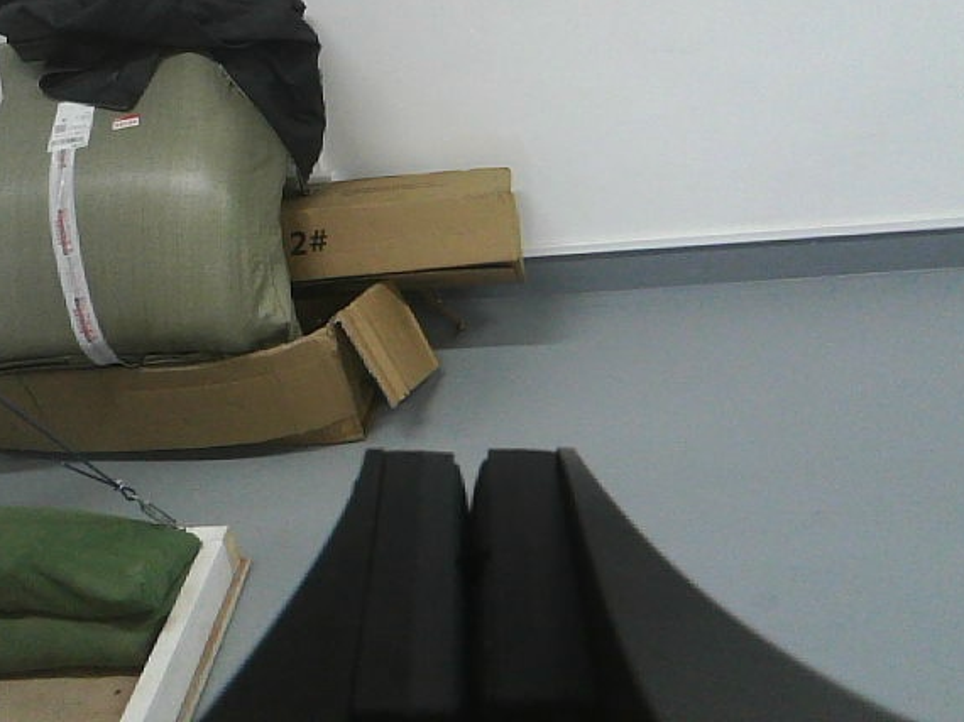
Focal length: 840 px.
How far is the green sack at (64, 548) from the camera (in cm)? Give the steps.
Actual span ~ 15.4 cm
Edge pixels: (64, 511), (64, 616)
Span in pixels = 616 - 511 = 105 px
Distance from the camera = focal length * actual span / span in pixels = 840 * 15.4 / 105 = 123.2 cm
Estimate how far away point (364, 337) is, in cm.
158.0
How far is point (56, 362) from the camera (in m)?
1.505
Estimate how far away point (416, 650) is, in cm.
8.6
